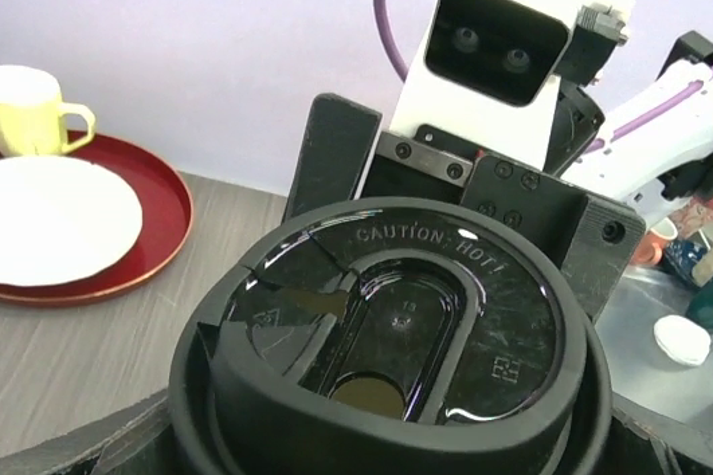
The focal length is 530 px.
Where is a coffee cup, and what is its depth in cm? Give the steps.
Pixel: (26, 112)
Endpoints: (34, 69), (36, 155)
Size in the image = sqrt((36 - 34)^2 + (155 - 69)^2) = 86 px
Physical size ≈ 10.2 cm
Distance from the camera = focal length * physical size / size in the image = 530 * 10.2 / 86 = 62.9 cm
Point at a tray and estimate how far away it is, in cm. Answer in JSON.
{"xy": [163, 192], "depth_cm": 73.1}
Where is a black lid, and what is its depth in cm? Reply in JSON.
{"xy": [419, 301], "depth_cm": 10.5}
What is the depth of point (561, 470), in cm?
9.6
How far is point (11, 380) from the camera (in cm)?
52.6
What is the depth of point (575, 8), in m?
0.16
